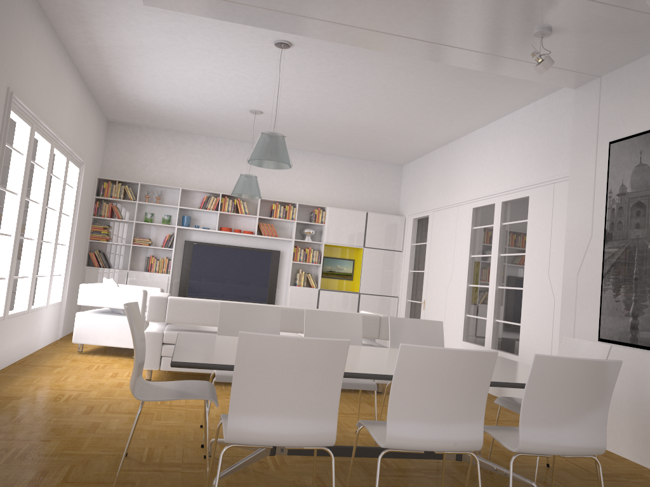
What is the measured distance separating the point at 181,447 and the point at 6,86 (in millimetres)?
3322

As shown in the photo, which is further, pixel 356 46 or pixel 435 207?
pixel 435 207

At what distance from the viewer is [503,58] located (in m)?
5.10

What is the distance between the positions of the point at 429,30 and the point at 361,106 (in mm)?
2783

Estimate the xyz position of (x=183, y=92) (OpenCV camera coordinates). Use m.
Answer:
(-1.91, -1.88, 7.61)

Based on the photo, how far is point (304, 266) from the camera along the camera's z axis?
33.3ft

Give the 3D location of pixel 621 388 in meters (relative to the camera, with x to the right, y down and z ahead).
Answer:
(2.43, 1.28, 4.60)

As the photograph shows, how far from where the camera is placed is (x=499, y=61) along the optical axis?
518cm

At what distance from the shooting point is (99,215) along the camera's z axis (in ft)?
30.3

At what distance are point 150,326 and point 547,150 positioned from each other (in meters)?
4.75

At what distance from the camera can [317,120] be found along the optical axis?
8.28m

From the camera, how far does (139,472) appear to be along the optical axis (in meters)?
3.14

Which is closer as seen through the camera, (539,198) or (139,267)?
(539,198)

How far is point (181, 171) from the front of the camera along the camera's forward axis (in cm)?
984

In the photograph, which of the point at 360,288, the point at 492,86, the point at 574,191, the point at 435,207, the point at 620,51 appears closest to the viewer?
the point at 620,51

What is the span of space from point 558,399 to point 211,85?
585cm

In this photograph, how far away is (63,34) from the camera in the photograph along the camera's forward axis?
6011 mm

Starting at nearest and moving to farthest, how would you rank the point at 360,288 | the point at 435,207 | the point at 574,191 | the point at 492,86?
the point at 574,191
the point at 492,86
the point at 435,207
the point at 360,288

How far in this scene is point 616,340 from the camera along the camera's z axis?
4.69 m

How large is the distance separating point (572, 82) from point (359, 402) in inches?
145

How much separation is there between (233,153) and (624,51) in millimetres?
6765

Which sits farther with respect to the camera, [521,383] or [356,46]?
[356,46]

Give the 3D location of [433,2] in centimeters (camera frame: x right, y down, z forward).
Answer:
(82, -173, 423)
